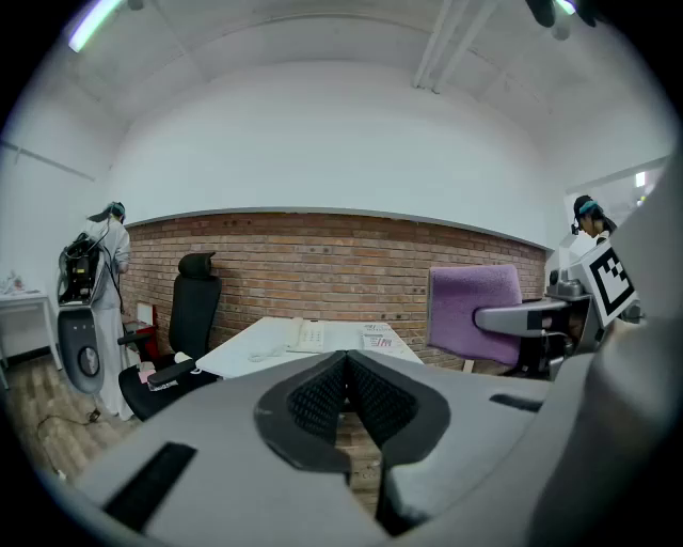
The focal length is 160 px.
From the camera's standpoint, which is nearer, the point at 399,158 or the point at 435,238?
the point at 399,158

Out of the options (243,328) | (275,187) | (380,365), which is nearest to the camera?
(380,365)

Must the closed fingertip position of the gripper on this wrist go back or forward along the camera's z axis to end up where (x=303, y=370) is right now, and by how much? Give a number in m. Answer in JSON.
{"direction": "back", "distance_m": 0.034}

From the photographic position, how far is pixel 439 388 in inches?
2.03

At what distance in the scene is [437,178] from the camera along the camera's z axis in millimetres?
890

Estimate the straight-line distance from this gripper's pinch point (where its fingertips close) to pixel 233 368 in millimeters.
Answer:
545

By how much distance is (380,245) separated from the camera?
1.028m

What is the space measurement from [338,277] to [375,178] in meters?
0.642

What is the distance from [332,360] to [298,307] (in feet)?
3.161

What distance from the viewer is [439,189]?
894 mm

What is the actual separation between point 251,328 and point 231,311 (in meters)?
0.353

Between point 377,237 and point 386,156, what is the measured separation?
53.1 cm

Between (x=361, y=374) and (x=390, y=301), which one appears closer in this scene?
(x=361, y=374)

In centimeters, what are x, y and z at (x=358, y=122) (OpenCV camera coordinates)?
(10.1, -101.8, 85.8)

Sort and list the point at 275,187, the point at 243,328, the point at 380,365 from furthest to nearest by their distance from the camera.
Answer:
the point at 243,328, the point at 275,187, the point at 380,365

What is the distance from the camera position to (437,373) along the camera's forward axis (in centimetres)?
6.4

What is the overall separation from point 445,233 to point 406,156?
0.606 metres

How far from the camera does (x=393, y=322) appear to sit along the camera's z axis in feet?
3.382

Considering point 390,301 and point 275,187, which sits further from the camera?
point 390,301

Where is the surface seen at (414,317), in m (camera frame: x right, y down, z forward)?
(0.494, 0.315, 1.039)

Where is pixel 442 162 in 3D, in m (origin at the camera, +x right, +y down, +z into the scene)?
(0.686, -0.758, 0.886)

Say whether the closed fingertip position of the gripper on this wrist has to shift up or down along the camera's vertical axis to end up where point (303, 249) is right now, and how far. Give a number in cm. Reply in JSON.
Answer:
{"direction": "up", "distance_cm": 19.9}

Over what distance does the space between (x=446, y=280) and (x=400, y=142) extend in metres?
1.148

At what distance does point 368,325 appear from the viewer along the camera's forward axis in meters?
0.849

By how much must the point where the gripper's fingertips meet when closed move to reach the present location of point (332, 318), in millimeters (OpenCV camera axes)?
(-77, 247, 901)

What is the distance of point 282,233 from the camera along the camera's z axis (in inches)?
39.19

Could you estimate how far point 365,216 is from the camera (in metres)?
1.021
